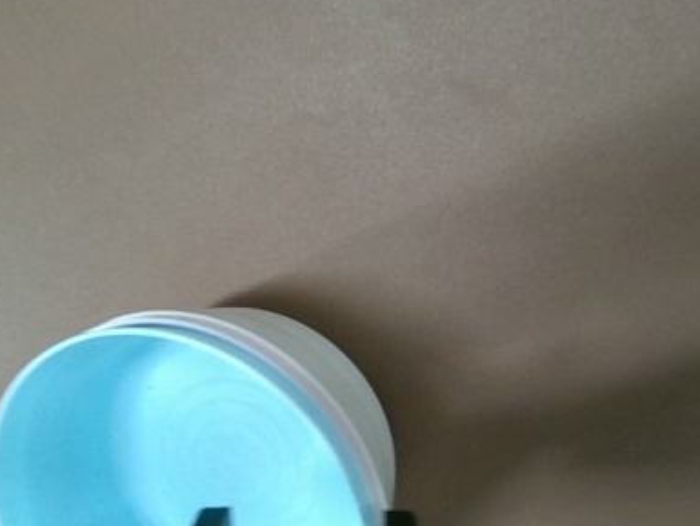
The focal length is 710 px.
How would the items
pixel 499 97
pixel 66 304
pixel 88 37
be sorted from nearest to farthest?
pixel 499 97, pixel 88 37, pixel 66 304

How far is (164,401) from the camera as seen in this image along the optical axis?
23.1 cm

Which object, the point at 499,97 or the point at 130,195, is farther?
the point at 130,195

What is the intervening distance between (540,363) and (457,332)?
0.026 meters

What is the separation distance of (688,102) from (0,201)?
0.232 metres

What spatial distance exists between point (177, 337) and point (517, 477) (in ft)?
0.378

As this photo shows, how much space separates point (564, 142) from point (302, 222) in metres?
0.082

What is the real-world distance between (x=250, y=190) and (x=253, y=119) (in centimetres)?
2.2

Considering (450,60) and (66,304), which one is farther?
(66,304)

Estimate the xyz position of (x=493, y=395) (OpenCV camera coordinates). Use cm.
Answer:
(4.4, 4.1, 21.4)

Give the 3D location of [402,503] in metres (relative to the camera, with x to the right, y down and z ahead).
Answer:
(0.018, 0.080, 0.232)

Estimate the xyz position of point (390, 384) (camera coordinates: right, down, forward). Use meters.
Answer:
(0.013, 0.039, 0.225)

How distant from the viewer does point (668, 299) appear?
0.192 metres

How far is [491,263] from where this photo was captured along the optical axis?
0.206m

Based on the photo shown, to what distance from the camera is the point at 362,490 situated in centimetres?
17.0

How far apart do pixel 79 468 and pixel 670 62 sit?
0.210 meters

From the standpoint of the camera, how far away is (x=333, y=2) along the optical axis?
207 millimetres

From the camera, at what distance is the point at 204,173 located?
23.2 centimetres

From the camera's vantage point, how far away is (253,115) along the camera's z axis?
222 millimetres

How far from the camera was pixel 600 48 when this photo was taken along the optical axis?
186 mm

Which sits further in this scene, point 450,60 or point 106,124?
point 106,124

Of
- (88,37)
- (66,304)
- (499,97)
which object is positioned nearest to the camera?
(499,97)

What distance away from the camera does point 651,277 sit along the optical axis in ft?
0.632
